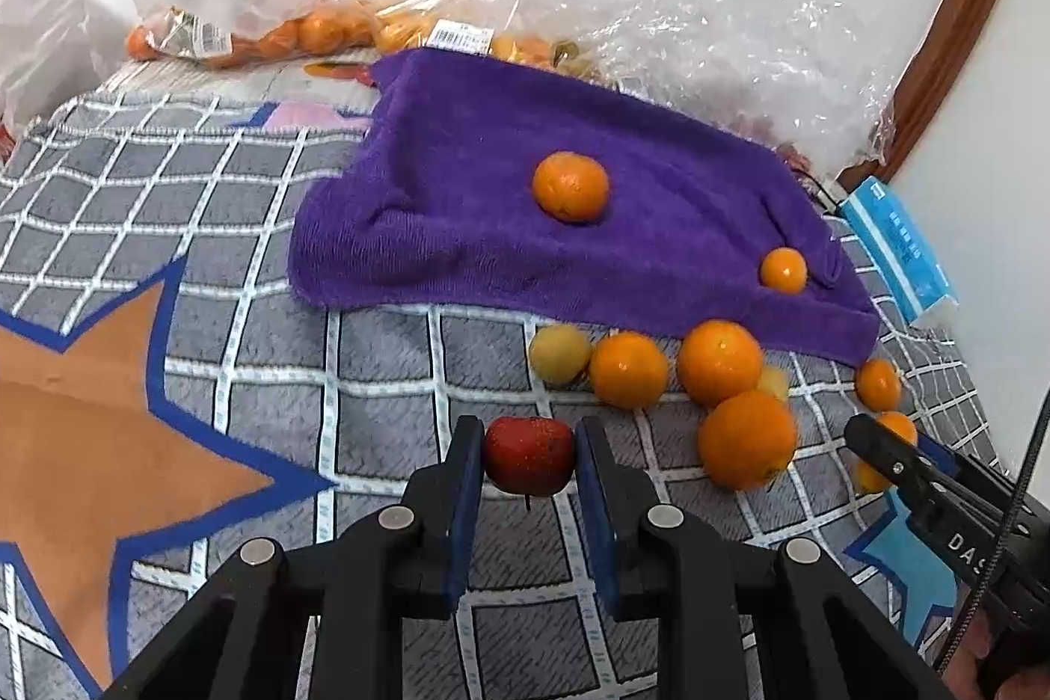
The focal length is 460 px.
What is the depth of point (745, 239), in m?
0.302
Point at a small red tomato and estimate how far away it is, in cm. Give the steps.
Position in the image: (529, 456)
Edges: (527, 495), (530, 418)
Size in pixels = √((530 - 527)² + (495 - 418)²) = 77 px
Physical size ≈ 1.9 cm
Depth = focal length × physical size / size in pixels = 460 × 1.9 / 77 = 11.4 cm
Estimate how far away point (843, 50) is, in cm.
27.1
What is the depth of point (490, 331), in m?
0.191
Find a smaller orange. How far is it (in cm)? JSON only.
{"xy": [782, 271], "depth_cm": 25.9}
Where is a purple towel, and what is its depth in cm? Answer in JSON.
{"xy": [458, 152], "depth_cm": 25.9}
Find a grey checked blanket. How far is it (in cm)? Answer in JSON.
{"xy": [301, 393], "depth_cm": 14.5}
